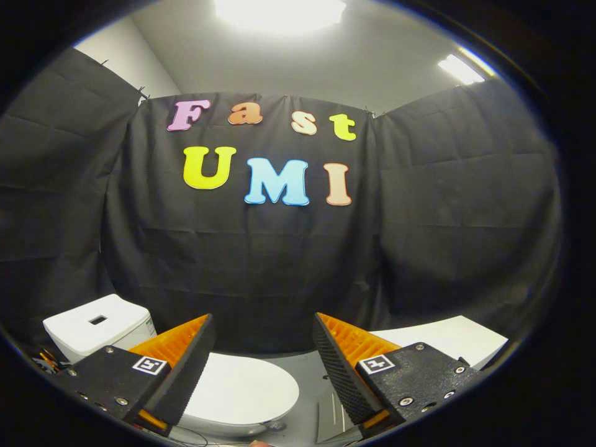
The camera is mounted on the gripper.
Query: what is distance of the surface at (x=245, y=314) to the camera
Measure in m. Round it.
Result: 1.01 m.
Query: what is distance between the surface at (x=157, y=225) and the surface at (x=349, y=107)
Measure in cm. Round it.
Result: 165 cm.
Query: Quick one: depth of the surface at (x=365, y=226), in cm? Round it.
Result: 118 cm.
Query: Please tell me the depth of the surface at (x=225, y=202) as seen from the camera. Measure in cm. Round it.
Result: 105 cm.
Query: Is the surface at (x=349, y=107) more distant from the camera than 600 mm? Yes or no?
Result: Yes.
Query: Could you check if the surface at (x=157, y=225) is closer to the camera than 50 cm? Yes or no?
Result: No.
